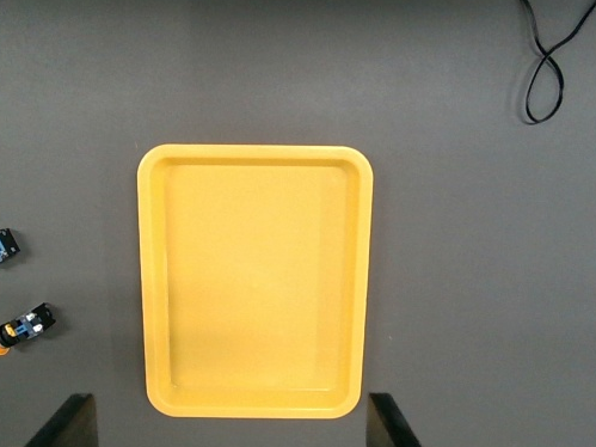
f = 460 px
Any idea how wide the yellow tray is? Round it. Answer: approx. 0.27m
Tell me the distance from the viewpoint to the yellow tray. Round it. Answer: approx. 0.57m
